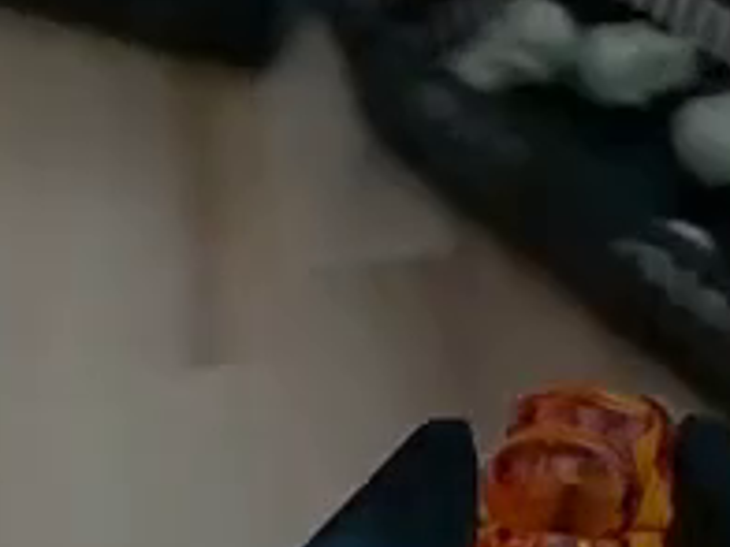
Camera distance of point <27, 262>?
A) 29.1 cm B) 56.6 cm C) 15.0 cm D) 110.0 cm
A)
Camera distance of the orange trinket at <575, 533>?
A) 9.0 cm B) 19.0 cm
A)
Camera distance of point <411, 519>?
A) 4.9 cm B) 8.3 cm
B)
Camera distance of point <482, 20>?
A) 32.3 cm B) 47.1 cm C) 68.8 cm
A)
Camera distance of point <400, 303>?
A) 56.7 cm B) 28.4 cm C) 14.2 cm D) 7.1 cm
B)
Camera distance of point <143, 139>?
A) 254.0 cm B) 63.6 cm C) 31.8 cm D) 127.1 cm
C)
